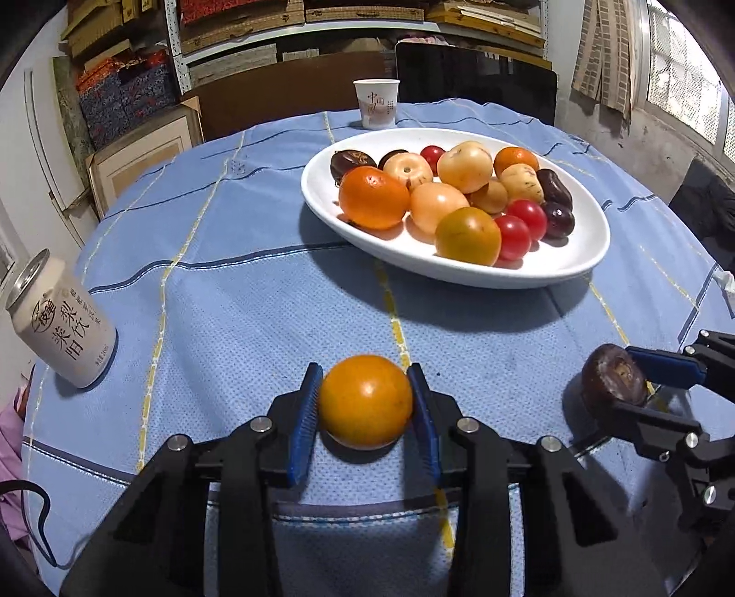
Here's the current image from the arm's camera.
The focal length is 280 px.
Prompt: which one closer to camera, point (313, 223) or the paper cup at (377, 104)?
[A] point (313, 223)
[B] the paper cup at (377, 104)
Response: [A] point (313, 223)

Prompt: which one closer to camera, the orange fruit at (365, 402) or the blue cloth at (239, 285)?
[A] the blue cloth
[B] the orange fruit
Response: [B] the orange fruit

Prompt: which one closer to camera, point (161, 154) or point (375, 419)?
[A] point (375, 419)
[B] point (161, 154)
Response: [A] point (375, 419)

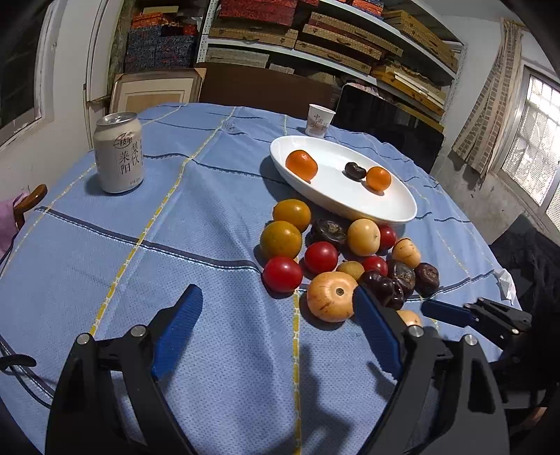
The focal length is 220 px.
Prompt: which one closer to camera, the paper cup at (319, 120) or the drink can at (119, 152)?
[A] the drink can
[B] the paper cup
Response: [A] the drink can

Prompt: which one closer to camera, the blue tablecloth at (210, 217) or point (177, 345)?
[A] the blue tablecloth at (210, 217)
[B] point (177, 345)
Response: [B] point (177, 345)

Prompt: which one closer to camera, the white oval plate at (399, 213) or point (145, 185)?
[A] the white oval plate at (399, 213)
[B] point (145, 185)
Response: [B] point (145, 185)

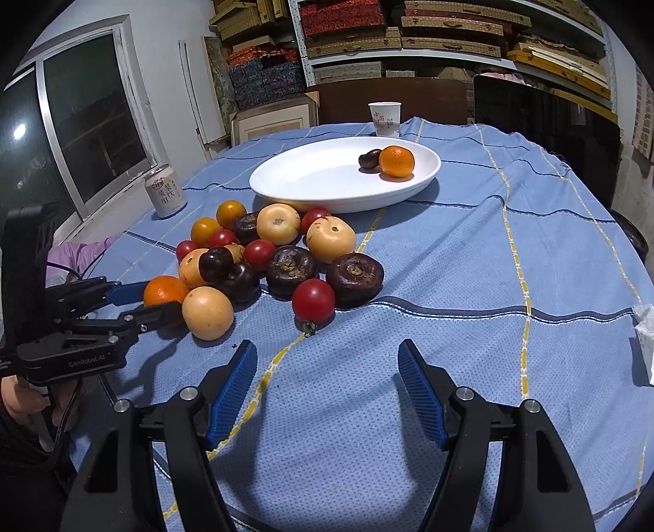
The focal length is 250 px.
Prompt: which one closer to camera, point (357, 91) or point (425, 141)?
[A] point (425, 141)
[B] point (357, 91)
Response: [A] point (425, 141)

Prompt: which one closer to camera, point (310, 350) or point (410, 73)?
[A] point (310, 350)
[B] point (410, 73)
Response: [A] point (310, 350)

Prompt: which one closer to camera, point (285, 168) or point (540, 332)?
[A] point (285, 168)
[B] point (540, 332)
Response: [B] point (540, 332)

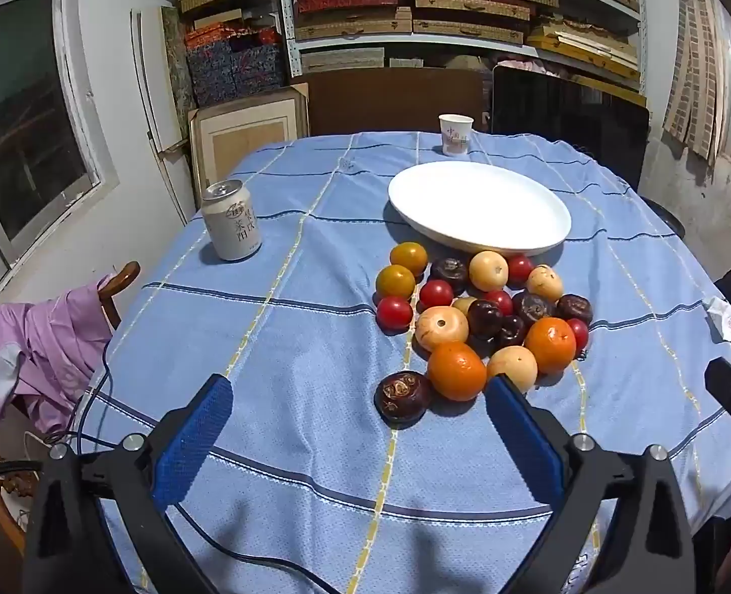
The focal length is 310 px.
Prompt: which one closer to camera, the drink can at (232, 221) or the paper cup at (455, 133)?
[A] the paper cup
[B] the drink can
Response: [B] the drink can

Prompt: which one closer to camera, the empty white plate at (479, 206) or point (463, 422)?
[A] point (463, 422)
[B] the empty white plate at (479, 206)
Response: [A] point (463, 422)

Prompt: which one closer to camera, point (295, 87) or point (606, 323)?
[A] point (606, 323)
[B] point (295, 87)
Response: [A] point (606, 323)

